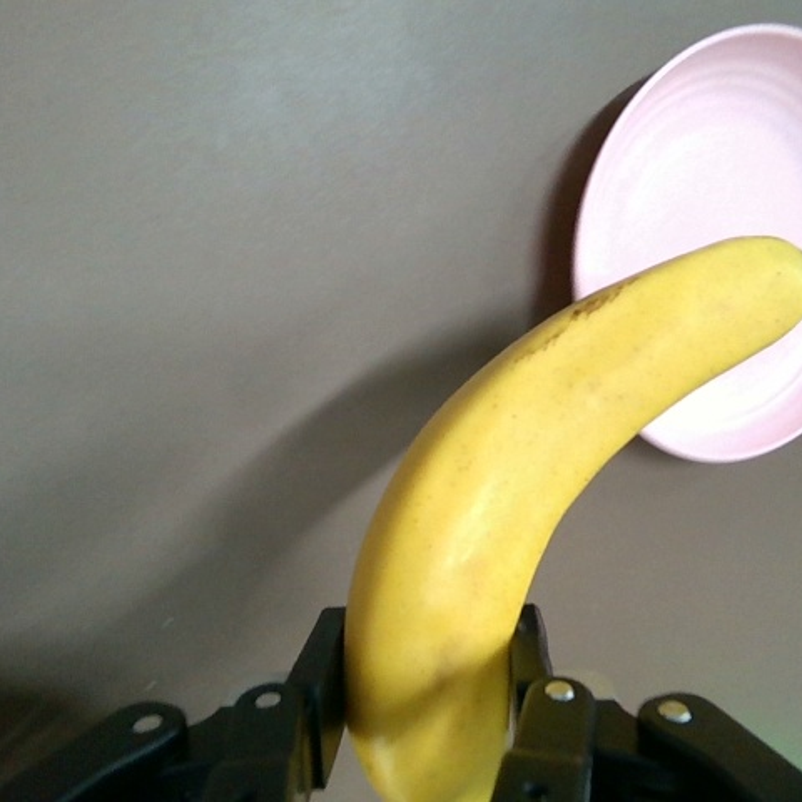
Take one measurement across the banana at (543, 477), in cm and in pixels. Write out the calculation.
Actual span ~ 13.8 cm
Edges: (360, 757), (692, 253)
Span in pixels = sqrt((692 - 360)**2 + (757 - 253)**2) = 604 px
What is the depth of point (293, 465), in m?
0.263
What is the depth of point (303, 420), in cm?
26.1
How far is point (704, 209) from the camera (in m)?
0.301
